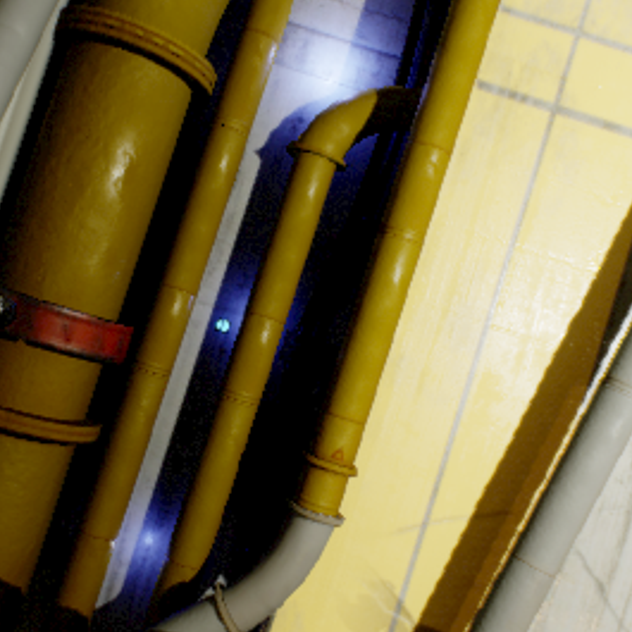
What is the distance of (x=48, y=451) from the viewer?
13.6 feet

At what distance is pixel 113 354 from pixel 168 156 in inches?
47.3

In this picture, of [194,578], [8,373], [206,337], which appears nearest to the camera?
[8,373]

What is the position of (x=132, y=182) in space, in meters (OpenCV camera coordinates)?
(-1.04, -0.75, 4.21)

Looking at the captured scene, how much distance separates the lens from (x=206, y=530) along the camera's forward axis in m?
4.35

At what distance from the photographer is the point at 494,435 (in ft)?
14.6

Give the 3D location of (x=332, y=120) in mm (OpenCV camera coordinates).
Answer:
(85, -1146, 4495)

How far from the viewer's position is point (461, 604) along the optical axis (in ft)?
14.4

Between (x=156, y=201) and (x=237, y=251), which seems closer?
(x=156, y=201)

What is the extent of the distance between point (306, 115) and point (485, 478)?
2485mm

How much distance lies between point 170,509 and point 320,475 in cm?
128

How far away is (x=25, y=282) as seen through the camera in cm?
405

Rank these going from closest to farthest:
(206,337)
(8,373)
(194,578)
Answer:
(8,373)
(194,578)
(206,337)

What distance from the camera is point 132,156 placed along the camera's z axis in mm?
4187

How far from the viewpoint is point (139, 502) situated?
472 cm

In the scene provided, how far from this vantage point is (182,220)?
14.6ft

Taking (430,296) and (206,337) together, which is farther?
(206,337)

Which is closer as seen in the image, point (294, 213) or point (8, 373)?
point (8, 373)

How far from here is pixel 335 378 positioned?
405 cm

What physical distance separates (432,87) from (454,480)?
219 centimetres

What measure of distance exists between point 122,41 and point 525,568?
3.44 m

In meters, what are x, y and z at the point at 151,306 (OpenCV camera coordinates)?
(-0.98, -0.06, 4.43)

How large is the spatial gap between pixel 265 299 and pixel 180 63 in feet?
4.57
